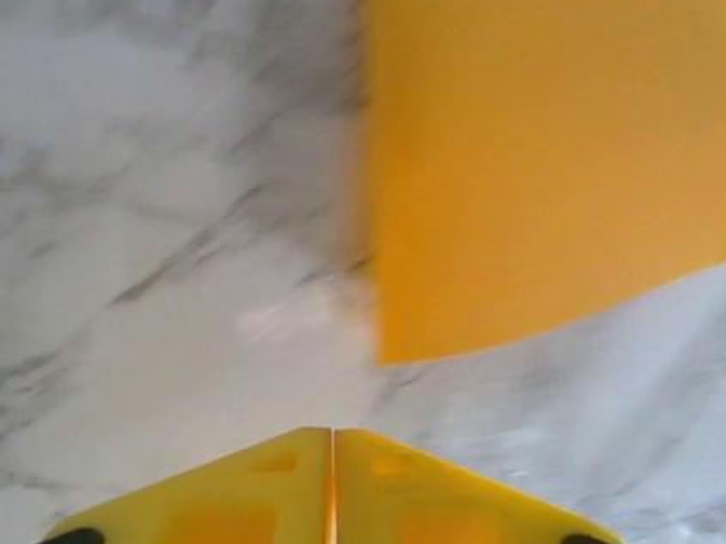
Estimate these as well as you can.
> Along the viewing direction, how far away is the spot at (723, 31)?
Roughly 133 mm.
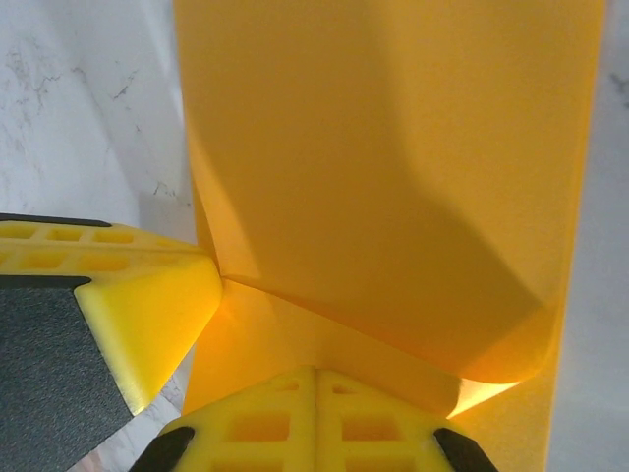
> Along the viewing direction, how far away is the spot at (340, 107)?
Roughly 76 mm.
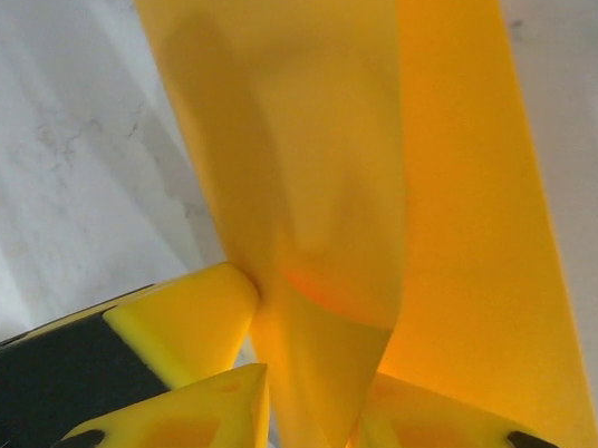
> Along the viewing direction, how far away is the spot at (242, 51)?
Roughly 97 mm.
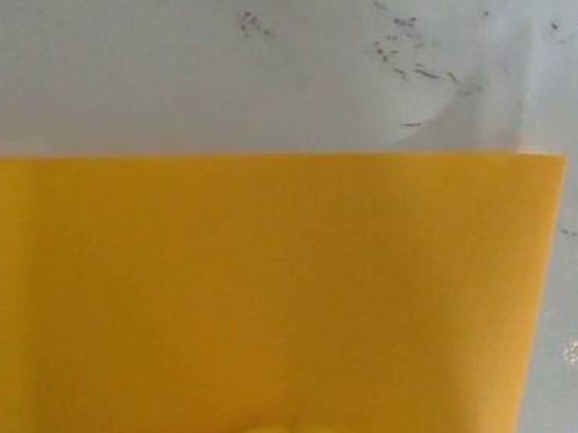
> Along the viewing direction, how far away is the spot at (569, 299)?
Roughly 118 mm.
